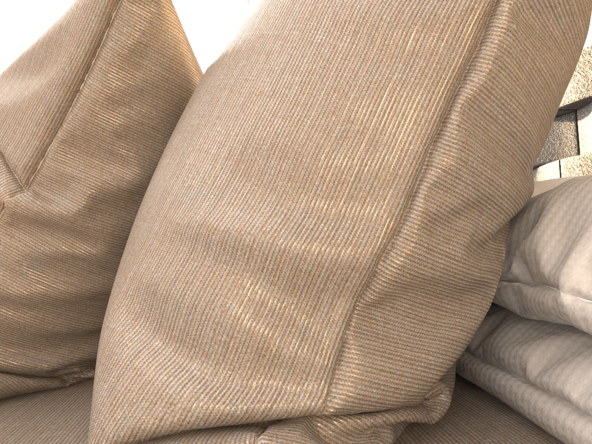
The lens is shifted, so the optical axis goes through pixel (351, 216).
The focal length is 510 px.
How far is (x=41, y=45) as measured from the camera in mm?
455

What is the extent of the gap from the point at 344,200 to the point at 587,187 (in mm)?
182

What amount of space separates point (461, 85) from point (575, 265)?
130mm

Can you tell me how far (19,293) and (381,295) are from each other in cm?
37

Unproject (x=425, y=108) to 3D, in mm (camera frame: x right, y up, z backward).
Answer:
(43, 64, -299)

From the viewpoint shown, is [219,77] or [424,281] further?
[219,77]

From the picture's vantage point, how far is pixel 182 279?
0.30m

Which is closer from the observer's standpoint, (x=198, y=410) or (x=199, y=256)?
(x=198, y=410)

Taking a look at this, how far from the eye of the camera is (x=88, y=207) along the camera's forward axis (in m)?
0.47

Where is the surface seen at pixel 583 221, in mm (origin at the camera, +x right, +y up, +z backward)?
(153, -3, -335)

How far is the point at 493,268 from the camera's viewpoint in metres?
0.36

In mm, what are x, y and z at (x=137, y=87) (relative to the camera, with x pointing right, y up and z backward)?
(-191, 116, -454)

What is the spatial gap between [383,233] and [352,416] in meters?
0.11

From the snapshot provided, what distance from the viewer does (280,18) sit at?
34cm

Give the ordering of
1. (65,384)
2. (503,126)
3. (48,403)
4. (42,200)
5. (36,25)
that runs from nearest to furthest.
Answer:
1. (503,126)
2. (42,200)
3. (48,403)
4. (65,384)
5. (36,25)

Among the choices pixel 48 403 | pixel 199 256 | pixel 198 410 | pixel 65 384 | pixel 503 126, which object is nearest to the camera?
pixel 198 410

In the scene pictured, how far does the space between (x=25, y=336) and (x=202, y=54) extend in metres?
3.05

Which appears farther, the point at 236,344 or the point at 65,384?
the point at 65,384

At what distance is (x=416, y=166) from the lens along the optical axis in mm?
301

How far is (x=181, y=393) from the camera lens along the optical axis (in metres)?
0.28

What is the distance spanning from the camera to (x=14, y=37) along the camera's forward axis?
2841mm

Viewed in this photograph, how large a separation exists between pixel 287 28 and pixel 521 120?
0.16 metres

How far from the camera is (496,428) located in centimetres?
36
